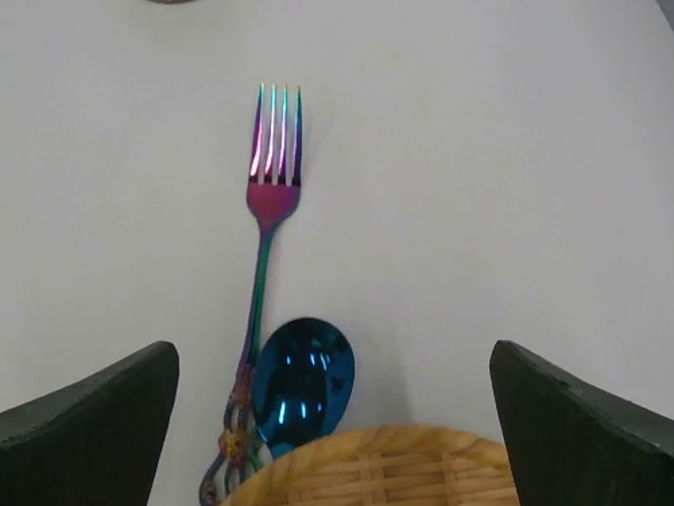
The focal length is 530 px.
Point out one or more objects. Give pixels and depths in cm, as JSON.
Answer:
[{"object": "iridescent fork", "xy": [268, 211], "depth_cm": 25.6}, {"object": "blue spoon", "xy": [303, 379], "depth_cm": 19.8}]

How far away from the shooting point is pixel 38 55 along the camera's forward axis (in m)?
0.302

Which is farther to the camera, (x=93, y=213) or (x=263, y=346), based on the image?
(x=93, y=213)

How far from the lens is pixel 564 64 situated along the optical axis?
32.5cm

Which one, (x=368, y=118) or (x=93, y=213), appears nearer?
(x=93, y=213)

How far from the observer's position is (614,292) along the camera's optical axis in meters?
0.249

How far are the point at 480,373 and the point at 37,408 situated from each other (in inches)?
6.94

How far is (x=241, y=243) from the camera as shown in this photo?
250mm

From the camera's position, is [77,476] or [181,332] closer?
[77,476]

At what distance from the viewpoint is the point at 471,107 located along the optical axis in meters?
0.302

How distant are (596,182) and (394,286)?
130 millimetres

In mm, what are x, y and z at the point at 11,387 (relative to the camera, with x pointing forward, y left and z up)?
(210, 131, -54)

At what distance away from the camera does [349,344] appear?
228 mm

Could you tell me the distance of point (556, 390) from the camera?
4.18 inches

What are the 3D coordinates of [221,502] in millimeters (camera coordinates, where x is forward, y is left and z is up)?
(194, 43, -94)

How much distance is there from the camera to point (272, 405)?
19.7 centimetres

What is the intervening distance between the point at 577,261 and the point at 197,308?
0.182 meters

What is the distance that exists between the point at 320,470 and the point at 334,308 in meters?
0.074
